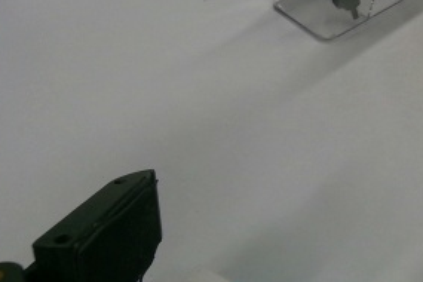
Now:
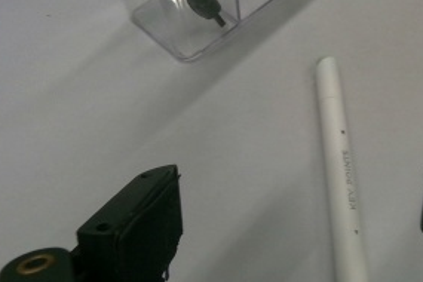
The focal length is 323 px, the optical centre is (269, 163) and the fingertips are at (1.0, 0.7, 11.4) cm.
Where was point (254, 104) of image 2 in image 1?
[387, 78]
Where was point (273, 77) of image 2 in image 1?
[401, 61]
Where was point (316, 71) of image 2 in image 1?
out of view
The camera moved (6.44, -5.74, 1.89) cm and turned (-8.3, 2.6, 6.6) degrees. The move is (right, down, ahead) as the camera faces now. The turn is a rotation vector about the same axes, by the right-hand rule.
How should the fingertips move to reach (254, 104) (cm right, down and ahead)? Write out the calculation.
In image 1: (387, 78)
Lens distortion: small
Corrected for the turn = (387, 78) rotated by (8.3, -2.6, -6.6) degrees = (363, 14)
Parallax in x = 363 − 254 = 109 px
Pixels from centre = 363 − 269 = 94 px
Depth = (focal length × move right − pixels from centre × move ahead) ÷ parallax = (323 × 6.44 − 94 × 1.89) ÷ 109 = (2080.12 − 177.66) ÷ 109 = 1902.46 ÷ 109 = 17.5 cm
Right of the camera = (x − centre x) × depth ÷ focal length = (254 − 269) × 17.5 ÷ 323 = -0.8 cm
Down from the camera = (y − centre y) × depth ÷ focal length = (104 − 163) × 17.5 ÷ 323 = -3.2 cm
Offset = (right, down, depth) − fingertips = (-0.8, -3.2, 17.5) − (1.0, 0.7, 11.4) = (-1.8, -3.9, 6.1) cm
If I closed now, would that point be between the fingertips? no
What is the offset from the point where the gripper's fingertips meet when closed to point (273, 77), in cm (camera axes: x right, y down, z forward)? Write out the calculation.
In image 1: (401, 61)
Lens distortion: small
Corrected for the turn = (401, 61) rotated by (8.3, -2.6, -6.6) degrees = (376, -6)
Parallax in x = 376 − 273 = 103 px
Pixels from centre = 376 − 269 = 107 px
Depth = (focal length × move right − pixels from centre × move ahead) ÷ parallax = (323 × 6.44 − 107 × 1.89) ÷ 103 = (2080.12 − 202.23) ÷ 103 = 1877.89 ÷ 103 = 18.2 cm
Right of the camera = (x − centre x) × depth ÷ focal length = (273 − 269) × 18.2 ÷ 323 = 0.2 cm
Down from the camera = (y − centre y) × depth ÷ focal length = (77 − 163) × 18.2 ÷ 323 = -4.8 cm
Offset = (right, down, depth) − fingertips = (0.2, -4.8, 18.2) − (1.0, 0.7, 11.4) = (-0.8, -5.5, 6.8) cm
If I closed now, would that point be between the fingertips? no
